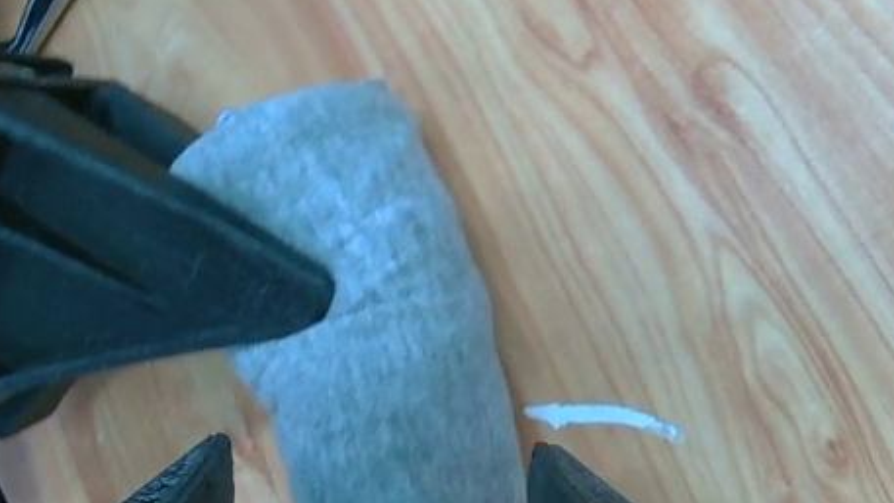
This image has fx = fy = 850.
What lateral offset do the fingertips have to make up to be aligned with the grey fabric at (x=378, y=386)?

0.1 centimetres to the left

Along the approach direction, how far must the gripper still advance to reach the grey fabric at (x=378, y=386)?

roughly 1.9 centimetres

